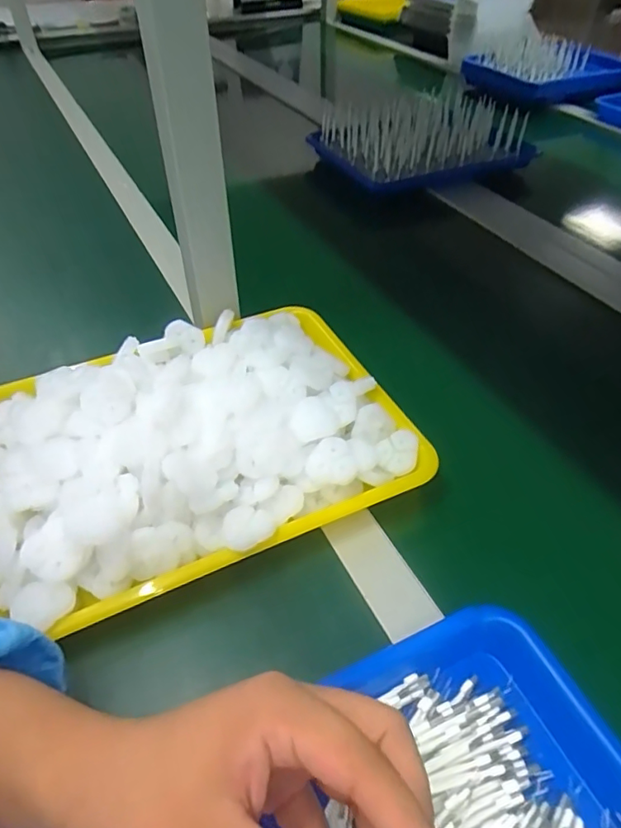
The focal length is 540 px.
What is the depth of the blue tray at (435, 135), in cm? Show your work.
Edges: (309, 144), (529, 113)
Real span ≈ 38.1 cm
Span in the image = √((529 − 309)² + (144 − 113)²) = 222 px
Depth = focal length × real span ÷ span in the image = 540 × 38.1 ÷ 222 = 92.7 cm
